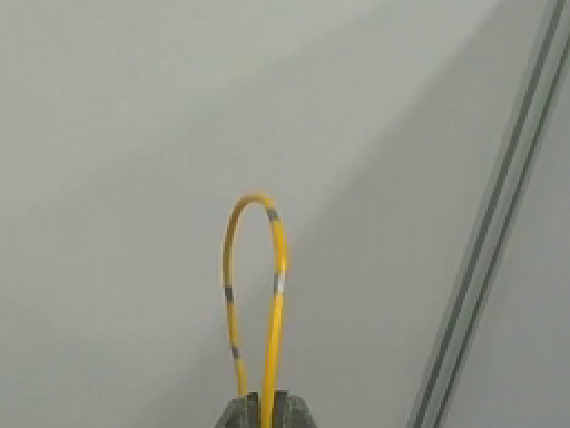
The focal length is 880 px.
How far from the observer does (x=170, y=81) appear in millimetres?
675

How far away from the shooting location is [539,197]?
91.3 centimetres

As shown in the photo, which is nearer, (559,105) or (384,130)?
(384,130)

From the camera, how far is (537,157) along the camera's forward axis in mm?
919

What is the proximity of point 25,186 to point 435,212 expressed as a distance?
0.433 m

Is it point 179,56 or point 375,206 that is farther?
point 375,206

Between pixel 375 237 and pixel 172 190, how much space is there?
9.44 inches

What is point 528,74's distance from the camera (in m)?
0.912

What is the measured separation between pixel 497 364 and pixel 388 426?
0.143 meters

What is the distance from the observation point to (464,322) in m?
0.958

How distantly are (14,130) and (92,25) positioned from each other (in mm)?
91

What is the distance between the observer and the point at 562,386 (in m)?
0.873

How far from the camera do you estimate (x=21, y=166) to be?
2.055ft

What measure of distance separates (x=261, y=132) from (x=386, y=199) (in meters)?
0.171

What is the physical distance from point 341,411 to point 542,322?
22.9 cm

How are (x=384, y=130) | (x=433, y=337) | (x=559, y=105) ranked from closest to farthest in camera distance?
(x=384, y=130)
(x=559, y=105)
(x=433, y=337)

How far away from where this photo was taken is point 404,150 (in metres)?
0.844

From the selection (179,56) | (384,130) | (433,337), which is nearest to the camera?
(179,56)

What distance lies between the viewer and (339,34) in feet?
2.477

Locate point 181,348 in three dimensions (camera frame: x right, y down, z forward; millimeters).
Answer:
(-92, 120, 767)

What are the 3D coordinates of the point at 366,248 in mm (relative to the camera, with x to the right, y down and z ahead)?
(79, 35, 858)

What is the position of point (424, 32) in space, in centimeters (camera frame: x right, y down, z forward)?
(12.6, -16.2, 81.1)

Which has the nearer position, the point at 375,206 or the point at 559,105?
the point at 375,206
